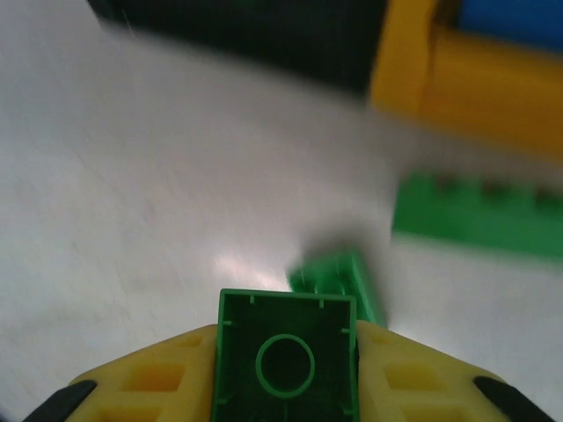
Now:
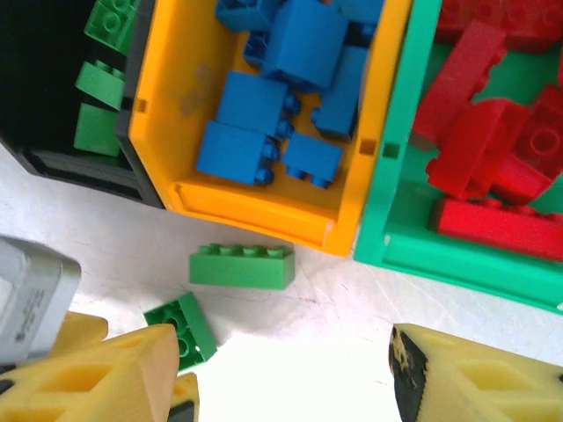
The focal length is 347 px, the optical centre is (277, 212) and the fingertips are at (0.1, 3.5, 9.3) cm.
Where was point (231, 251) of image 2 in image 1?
[481, 194]
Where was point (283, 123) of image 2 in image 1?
out of view
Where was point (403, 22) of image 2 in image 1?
out of view
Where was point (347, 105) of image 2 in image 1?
out of view
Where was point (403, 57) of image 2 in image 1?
out of view
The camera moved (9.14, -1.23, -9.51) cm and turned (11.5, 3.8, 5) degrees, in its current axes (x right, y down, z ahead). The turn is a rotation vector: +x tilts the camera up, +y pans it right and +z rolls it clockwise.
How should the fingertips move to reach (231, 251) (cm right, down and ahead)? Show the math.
Same point in image 1: (481, 194)
Lens distortion: small
With the camera's turn undone = (481, 194) rotated by (-11.5, -3.8, -5) degrees = (453, 247)
Disparity in x = 453 - 231 = 222 px
Pixels from centre = 453 - 277 = 176 px
Depth = (focal length · move right - pixels from centre · move ahead) / disparity = (347 · 9.14 - 176 · (-9.51)) / 222 = (3171.58 - (-1673.76)) / 222 = 4845.34 / 222 = 21.8 cm
Right of the camera = (x - centre x) · depth / focal length = (231 - 277) · 21.8 / 347 = -2.9 cm
Down from the camera = (y - centre y) · depth / focal length = (251 - 212) · 21.8 / 347 = 2.5 cm
From the fingertips = (right, down, depth) - fingertips = (-2.9, 2.5, 21.8) - (0.1, 3.5, 9.3) = (-3.0, -1.0, 12.5) cm
Would the fingertips close on that exact spot? no
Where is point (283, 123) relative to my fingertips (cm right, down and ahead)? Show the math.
Same point in image 1: out of view, so can't triangulate
Depth ≈ 20.5 cm
Right of the camera = (x - centre x) · depth / focal length = (283 - 277) · 20.5 / 347 = 0.4 cm
Down from the camera = (y - centre y) · depth / focal length = (123 - 212) · 20.5 / 347 = -5.3 cm
From the fingertips = (right, down, depth) - fingertips = (0.4, -5.3, 20.5) - (0.1, 3.5, 9.3) = (0.3, -8.8, 11.2) cm
Would the fingertips close on that exact spot? no
